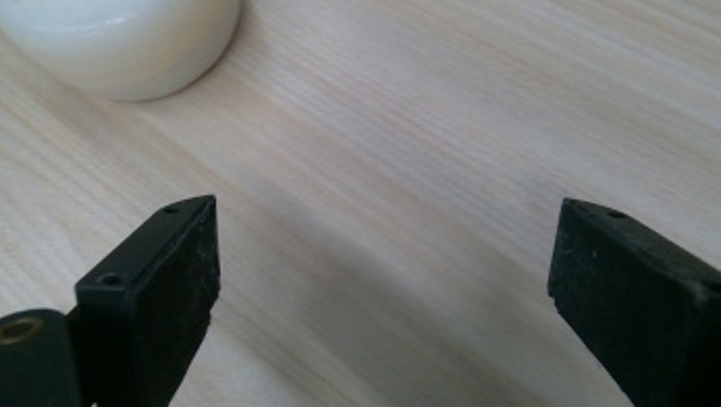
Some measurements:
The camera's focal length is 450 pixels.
Please report the distance between the lens and the bar at (113, 11). Round it. Tell me briefly.
Around 11 cm.
What's the distance to the surface at (661, 250) from the camera position? Round it. Tell me briefly.
The depth is 7 cm.
Can you tell how far the surface at (161, 173) is from the camera? Round it. Tell me briefly.
The surface at (161, 173) sits about 13 cm away.
